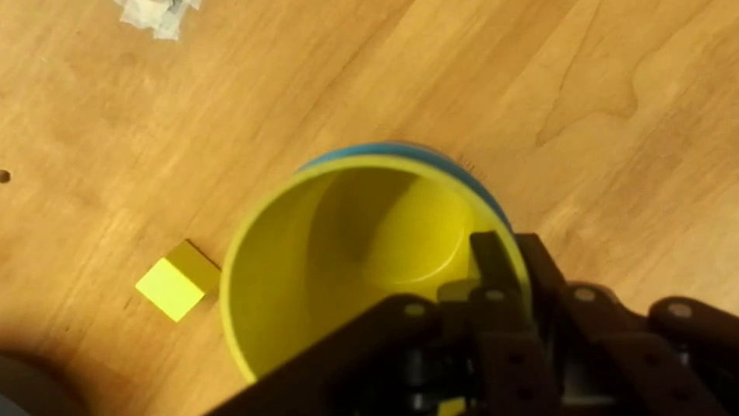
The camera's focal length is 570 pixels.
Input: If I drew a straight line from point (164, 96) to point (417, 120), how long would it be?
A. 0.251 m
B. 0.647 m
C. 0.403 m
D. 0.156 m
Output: D. 0.156 m
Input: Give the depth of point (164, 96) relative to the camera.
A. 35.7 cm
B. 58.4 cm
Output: A. 35.7 cm
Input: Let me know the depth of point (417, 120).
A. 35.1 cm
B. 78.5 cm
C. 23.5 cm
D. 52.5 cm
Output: A. 35.1 cm
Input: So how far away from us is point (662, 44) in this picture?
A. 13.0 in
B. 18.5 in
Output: A. 13.0 in
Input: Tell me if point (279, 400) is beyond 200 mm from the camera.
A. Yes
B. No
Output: B. No
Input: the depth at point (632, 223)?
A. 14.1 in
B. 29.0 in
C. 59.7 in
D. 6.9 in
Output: A. 14.1 in
